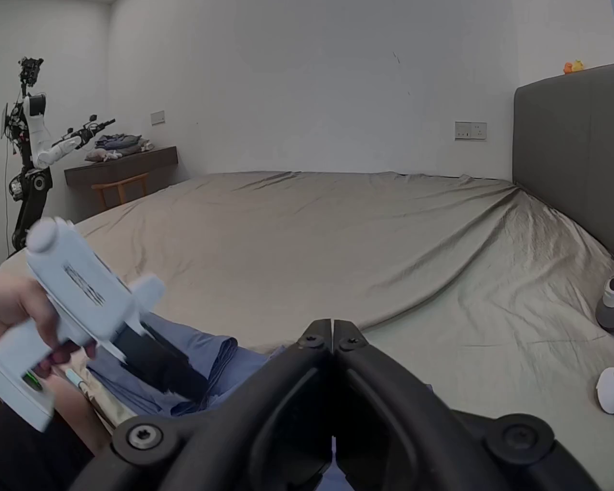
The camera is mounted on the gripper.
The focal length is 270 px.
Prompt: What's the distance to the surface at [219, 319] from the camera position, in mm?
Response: 465 millimetres

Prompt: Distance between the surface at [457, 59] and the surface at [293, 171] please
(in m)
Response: 1.137 metres

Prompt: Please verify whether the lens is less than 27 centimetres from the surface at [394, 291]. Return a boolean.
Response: false

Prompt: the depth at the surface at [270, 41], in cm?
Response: 129.9 centimetres

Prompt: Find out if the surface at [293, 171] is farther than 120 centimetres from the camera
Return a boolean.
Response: true

